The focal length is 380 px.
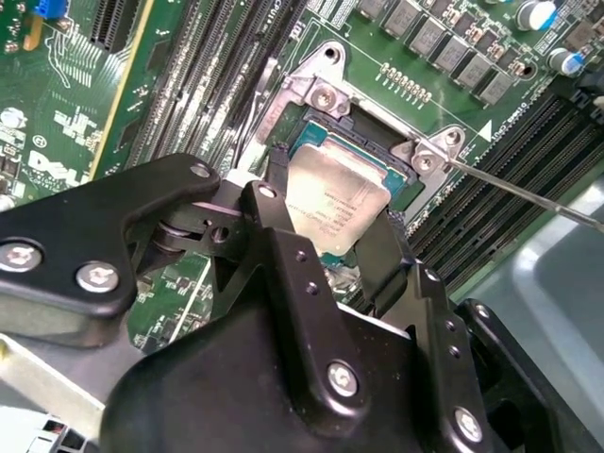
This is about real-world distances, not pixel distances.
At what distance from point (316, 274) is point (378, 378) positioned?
2.4 cm

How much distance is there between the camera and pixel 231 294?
97mm

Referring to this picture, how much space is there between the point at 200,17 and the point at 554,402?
0.147 metres

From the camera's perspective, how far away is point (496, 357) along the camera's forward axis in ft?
0.322

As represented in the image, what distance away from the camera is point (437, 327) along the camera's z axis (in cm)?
8.8

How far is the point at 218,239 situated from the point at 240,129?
5.4 centimetres

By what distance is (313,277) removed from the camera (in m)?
0.080

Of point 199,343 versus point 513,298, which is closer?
point 199,343

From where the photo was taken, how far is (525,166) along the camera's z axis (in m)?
0.146

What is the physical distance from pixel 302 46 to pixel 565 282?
0.449 ft

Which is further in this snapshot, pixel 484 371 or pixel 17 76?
pixel 17 76

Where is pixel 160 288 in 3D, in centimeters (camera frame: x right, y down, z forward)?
(-7.1, 3.2, 19.0)

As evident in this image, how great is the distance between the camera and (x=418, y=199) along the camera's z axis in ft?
0.512

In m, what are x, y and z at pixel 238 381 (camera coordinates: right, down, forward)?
(-0.010, 0.025, 0.060)

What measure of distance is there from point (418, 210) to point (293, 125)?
2.54 inches

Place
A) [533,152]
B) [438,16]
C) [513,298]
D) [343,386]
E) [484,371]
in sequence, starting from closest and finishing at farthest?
1. [343,386]
2. [484,371]
3. [438,16]
4. [533,152]
5. [513,298]

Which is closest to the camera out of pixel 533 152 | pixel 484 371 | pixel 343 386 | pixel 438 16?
pixel 343 386

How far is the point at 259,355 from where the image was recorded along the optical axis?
6.6 centimetres

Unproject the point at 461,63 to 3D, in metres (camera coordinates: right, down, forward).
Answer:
(0.055, -0.055, 0.127)

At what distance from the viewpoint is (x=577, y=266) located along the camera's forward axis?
5.83 inches

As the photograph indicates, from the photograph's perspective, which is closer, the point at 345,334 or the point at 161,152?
the point at 345,334

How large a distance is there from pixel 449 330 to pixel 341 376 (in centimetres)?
4.1

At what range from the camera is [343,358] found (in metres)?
0.065
